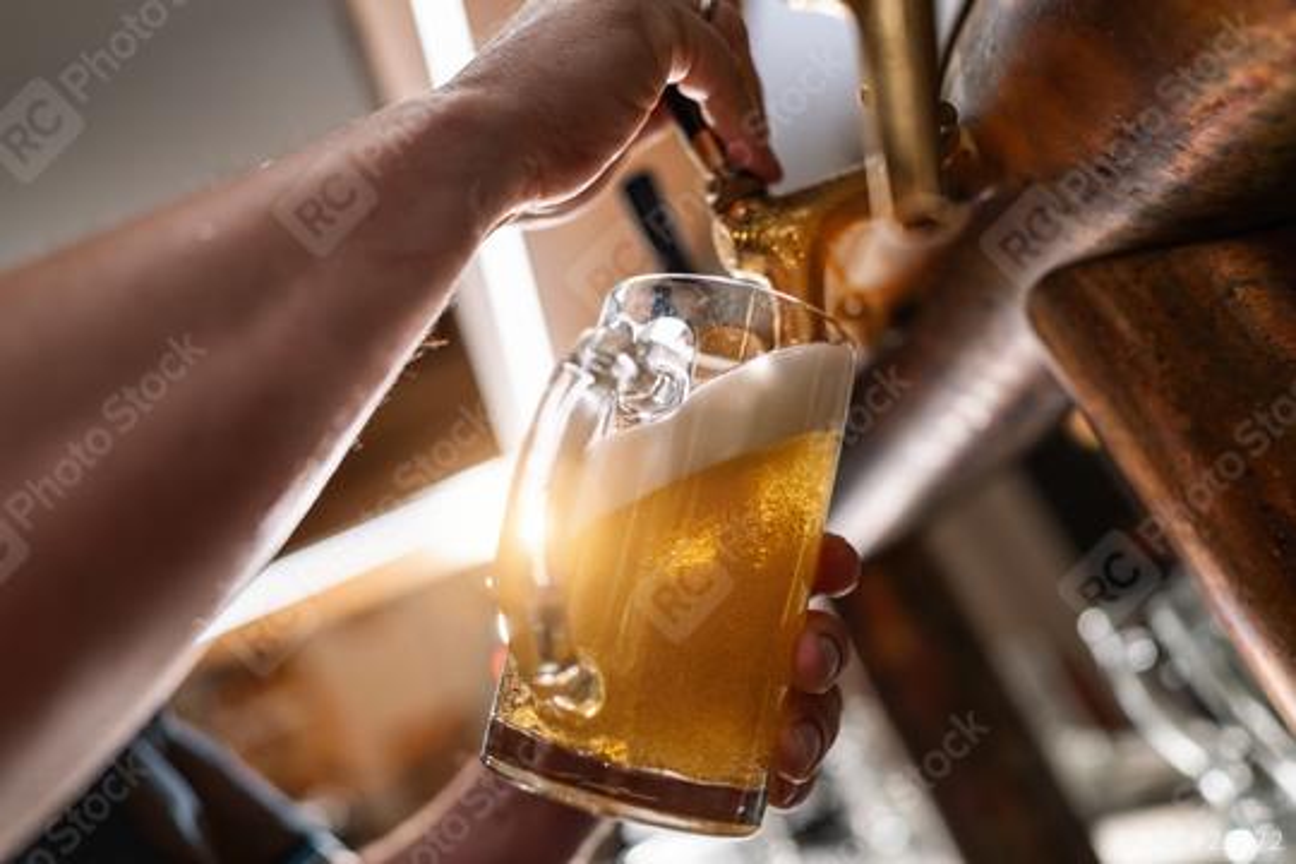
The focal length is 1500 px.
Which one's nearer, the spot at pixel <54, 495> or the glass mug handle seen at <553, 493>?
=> The spot at pixel <54, 495>
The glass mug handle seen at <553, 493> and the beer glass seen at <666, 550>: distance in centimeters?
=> 7.3 centimeters
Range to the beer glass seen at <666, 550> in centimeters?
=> 49.4 centimeters
